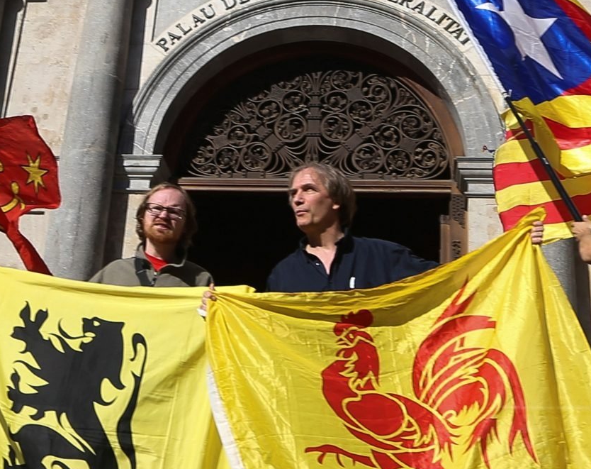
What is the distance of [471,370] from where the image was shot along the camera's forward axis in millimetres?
4663

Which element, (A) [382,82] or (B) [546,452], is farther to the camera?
(A) [382,82]

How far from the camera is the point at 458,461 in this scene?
442 centimetres

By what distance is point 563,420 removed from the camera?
454 cm

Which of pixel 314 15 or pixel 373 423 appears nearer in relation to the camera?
pixel 373 423

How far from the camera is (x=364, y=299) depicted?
4705mm

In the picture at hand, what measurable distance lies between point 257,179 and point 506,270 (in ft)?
16.2

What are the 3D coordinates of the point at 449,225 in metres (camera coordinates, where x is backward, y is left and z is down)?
(-9.26, -1.37, -0.07)

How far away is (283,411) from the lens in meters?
4.50

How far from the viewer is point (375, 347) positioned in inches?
185

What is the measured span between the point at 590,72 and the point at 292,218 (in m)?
6.04

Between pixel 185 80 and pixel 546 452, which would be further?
pixel 185 80

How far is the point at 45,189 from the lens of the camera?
653cm

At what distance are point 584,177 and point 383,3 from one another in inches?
188

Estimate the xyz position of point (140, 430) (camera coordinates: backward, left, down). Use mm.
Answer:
(-4728, 714, 901)

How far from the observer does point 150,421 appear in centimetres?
473

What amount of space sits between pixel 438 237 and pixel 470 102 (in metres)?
2.36

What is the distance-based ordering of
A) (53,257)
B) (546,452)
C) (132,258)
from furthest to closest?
(53,257), (132,258), (546,452)

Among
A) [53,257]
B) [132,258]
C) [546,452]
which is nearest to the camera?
[546,452]

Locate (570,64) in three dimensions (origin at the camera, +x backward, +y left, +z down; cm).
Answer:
(-572, -150, -93)

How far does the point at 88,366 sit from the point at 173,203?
91cm

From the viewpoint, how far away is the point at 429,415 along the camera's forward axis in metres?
4.58

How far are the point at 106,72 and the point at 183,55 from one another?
78cm
